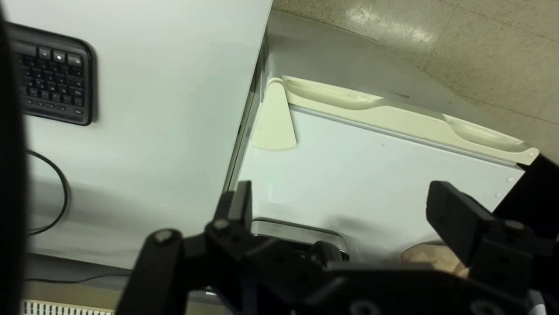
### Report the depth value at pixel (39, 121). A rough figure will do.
67 cm.

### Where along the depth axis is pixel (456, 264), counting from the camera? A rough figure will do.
61 cm.

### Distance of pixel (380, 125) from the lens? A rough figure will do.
53 cm.

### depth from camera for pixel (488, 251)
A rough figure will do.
10 cm.

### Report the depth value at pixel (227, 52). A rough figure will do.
61 cm.

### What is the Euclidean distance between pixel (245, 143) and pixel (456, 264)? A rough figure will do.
46 cm.

